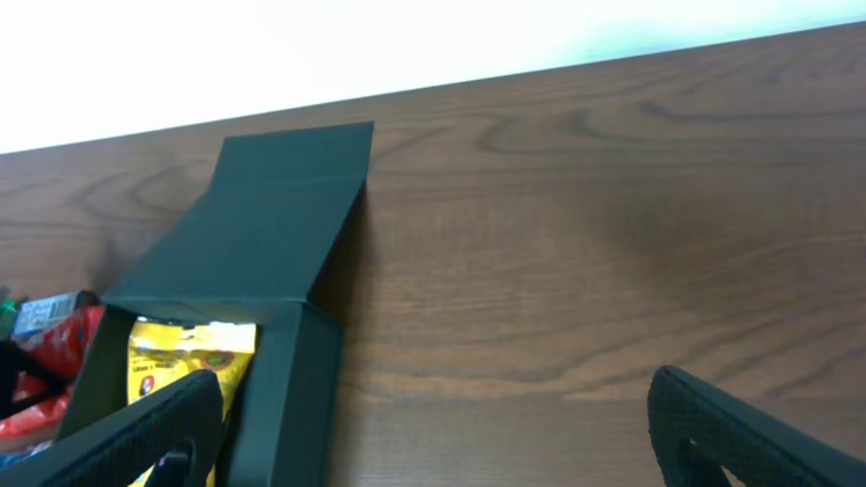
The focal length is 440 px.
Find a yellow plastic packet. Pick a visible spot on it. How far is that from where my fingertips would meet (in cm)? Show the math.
Where the fingertips would meet: pixel (427, 402), depth ≈ 9.5 cm
Yellow plastic packet: pixel (172, 351), depth ≈ 40.1 cm
Forward = object depth - fingertip depth = 40.1 - 9.5 = 30.6 cm
Right of the fingertips ≈ -23.6 cm
Down from the fingertips ≈ 6.6 cm
Total distance = √(forward² + right² + down²) = √(30.6² + (-23.6)² + 6.6²) = 39.2 cm
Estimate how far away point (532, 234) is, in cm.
41.3
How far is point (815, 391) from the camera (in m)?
0.313
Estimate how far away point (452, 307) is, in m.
0.398
